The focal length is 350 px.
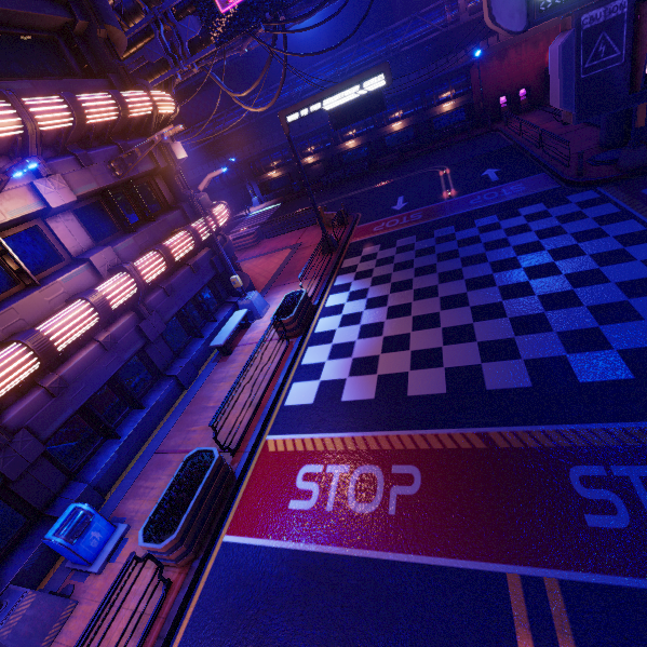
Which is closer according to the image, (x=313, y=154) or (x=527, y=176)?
(x=527, y=176)

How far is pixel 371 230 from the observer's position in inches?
810

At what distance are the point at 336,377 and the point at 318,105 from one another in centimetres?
1265

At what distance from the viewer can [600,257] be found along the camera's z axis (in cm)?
1083

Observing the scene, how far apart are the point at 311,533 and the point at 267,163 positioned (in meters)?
41.8

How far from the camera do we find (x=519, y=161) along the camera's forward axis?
21.4 metres

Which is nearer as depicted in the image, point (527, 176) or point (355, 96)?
point (355, 96)

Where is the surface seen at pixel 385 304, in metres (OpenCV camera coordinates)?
(2.30, -0.75, 13.07)

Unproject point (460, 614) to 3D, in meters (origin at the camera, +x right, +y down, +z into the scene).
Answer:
(1.99, 4.22, 5.15)

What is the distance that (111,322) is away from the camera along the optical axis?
10.5 meters

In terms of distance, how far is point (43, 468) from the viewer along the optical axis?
860cm

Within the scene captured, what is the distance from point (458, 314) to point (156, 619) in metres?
10.4

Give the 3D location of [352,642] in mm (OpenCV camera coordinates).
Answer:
(432, 4803, 5306)

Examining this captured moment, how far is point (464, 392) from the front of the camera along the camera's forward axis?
8.39m

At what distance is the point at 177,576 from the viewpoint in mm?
6891

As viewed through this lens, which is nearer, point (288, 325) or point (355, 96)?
point (288, 325)

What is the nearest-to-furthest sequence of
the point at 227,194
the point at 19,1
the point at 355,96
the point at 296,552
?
1. the point at 296,552
2. the point at 19,1
3. the point at 355,96
4. the point at 227,194

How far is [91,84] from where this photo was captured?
1102cm

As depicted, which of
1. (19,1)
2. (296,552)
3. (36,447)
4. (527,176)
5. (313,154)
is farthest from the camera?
(313,154)

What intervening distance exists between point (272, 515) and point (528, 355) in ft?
23.2

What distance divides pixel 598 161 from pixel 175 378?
20806 millimetres

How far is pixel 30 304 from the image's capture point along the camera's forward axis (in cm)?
851

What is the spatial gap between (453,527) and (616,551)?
87.1 inches
